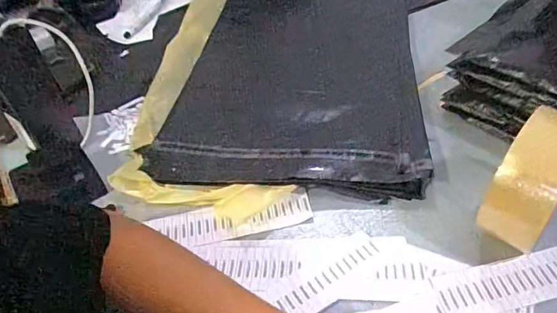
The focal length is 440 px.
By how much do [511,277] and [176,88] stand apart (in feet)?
1.530

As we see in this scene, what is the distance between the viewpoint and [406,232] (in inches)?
16.56

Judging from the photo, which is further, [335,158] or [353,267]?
[335,158]

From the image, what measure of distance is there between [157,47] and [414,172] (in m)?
0.500

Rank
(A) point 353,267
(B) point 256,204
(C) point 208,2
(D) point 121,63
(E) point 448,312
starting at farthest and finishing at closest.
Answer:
1. (C) point 208,2
2. (D) point 121,63
3. (B) point 256,204
4. (A) point 353,267
5. (E) point 448,312

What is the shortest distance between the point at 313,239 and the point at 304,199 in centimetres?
4.8

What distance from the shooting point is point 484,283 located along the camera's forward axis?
0.379m

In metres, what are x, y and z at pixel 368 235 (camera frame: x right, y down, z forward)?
(0.087, 0.076, 0.423)

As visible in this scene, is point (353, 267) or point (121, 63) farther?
point (121, 63)

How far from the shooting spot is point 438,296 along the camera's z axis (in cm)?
37.6

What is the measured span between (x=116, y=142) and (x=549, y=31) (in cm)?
52.9

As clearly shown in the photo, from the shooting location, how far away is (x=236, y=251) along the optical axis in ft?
1.422

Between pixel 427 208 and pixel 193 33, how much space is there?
1.540 ft

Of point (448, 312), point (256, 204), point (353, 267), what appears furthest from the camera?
point (256, 204)

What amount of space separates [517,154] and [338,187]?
0.177m

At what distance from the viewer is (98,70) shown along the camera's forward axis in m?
0.709

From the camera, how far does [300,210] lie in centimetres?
45.9

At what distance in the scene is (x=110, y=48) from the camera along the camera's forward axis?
0.746 m

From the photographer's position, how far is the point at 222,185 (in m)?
0.480

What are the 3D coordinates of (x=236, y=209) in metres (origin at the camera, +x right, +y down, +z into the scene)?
(-0.042, 0.054, 0.460)

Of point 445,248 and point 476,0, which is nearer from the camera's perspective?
point 445,248

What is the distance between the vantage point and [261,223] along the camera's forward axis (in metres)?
0.452

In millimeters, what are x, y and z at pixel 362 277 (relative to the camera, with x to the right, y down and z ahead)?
(76, 110, 398)
